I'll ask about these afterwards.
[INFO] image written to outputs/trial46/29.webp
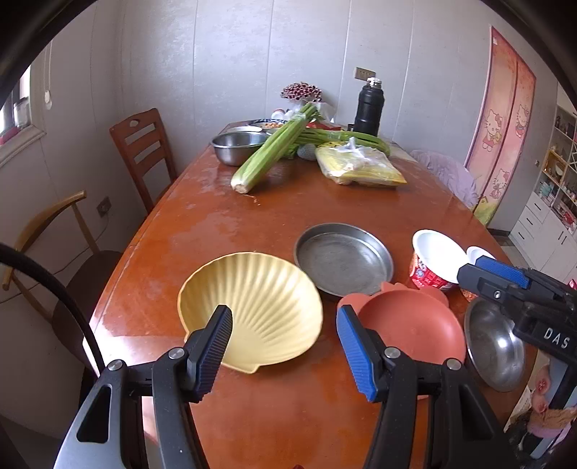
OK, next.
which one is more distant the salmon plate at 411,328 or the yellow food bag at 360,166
yellow food bag
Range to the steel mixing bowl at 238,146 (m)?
0.467
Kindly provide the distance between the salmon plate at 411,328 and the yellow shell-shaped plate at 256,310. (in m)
0.187
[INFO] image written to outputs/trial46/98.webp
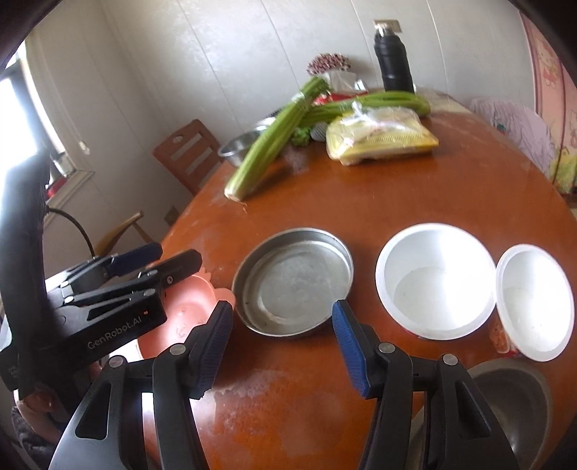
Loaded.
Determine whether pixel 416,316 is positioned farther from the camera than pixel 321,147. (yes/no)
no
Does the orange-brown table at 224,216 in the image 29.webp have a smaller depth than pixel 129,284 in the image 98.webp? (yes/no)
no
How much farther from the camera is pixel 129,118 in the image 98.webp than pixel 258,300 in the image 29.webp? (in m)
0.628
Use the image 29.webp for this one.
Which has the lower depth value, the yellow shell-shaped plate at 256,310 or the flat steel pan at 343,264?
yellow shell-shaped plate
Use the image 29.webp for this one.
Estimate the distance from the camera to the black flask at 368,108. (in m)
0.652
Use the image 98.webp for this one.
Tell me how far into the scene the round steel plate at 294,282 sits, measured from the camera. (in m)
0.253
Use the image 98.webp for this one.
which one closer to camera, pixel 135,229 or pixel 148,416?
pixel 148,416
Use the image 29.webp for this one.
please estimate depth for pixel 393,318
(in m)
0.234
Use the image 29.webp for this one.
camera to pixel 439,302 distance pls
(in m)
0.227
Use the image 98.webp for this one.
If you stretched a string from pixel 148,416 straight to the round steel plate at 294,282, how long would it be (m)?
0.255
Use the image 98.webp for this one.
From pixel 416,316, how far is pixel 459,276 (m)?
0.059
